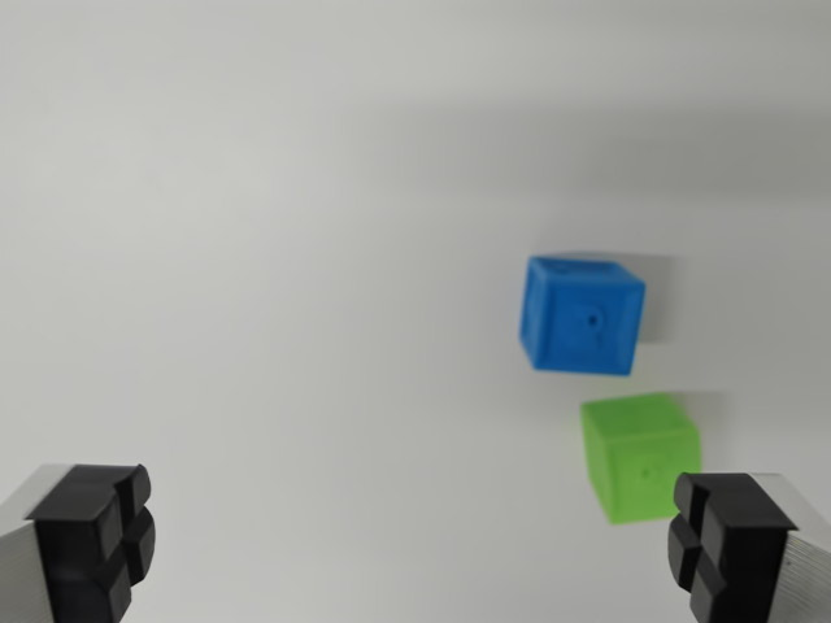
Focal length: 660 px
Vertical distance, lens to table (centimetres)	39.6
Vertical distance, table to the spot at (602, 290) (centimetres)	5.2
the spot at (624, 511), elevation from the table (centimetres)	5.2
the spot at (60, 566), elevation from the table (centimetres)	31.8
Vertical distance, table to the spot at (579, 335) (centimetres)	5.1
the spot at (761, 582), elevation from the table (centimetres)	31.7
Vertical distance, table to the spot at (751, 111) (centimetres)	0.0
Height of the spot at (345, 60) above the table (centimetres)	0.0
